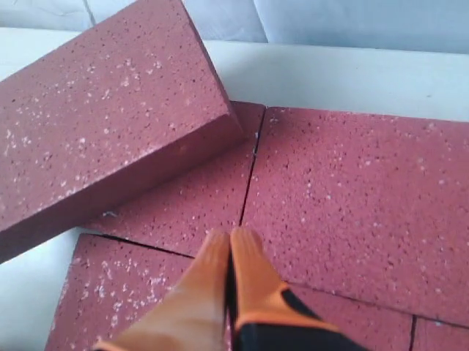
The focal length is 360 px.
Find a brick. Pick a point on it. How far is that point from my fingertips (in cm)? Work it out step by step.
Where the fingertips would meet: pixel (231, 256), depth ≈ 12.0 cm
Brick: pixel (122, 109), depth ≈ 24.4 cm
Forward = object depth - fingertip depth = 24.4 - 12.0 = 12.4 cm
Right of the fingertips ≈ -7.4 cm
Down from the fingertips ≈ -6.7 cm
Total distance = √(forward² + right² + down²) = √(12.4² + (-7.4)² + (-6.7)²) = 15.9 cm
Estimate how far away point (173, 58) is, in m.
0.244
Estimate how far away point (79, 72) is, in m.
0.266
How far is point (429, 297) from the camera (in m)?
0.205
